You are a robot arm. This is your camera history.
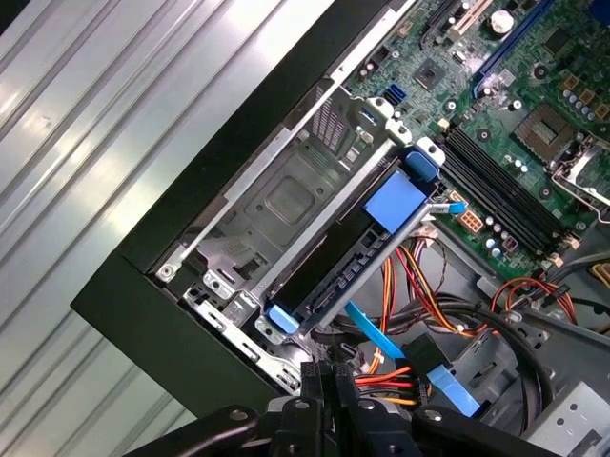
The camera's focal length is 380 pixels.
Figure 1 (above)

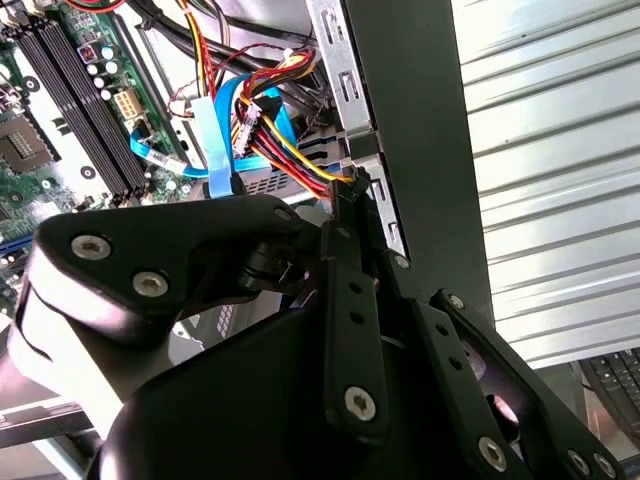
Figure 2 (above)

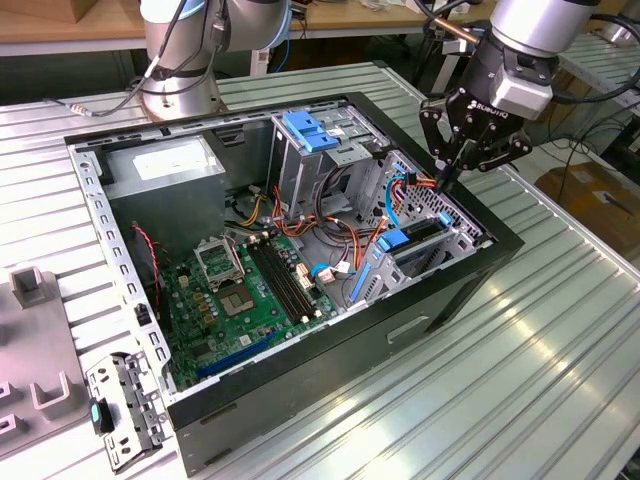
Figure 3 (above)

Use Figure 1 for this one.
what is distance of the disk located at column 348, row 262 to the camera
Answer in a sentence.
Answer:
Seen from the camera, the disk located at column 348, row 262 lies at a depth of 20 cm.
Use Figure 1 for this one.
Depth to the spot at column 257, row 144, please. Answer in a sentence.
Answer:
From the lens, the spot at column 257, row 144 is about 18 cm away.
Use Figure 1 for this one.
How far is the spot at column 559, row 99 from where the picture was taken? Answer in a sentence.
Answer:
The camera sees the spot at column 559, row 99 at a depth of 33 cm.
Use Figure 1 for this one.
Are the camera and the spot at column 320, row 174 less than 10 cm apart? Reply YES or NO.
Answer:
NO
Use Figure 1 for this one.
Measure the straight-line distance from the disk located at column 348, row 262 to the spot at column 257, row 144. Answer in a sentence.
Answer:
In the real scene, the disk located at column 348, row 262 and the spot at column 257, row 144 are separated by 8 cm, point to point.
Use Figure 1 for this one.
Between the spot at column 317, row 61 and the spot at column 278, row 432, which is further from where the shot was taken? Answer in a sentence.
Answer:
Ranking the spot at column 278, row 432 and the spot at column 317, row 61 by depth, the farther comes out as the spot at column 317, row 61.
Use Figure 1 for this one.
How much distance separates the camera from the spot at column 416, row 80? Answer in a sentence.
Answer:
The z-distance from the camera to the spot at column 416, row 80 is 33 cm.
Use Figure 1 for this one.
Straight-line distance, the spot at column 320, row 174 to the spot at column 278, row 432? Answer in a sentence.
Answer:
A straight line from the spot at column 320, row 174 to the spot at column 278, row 432 would be 27 cm long.
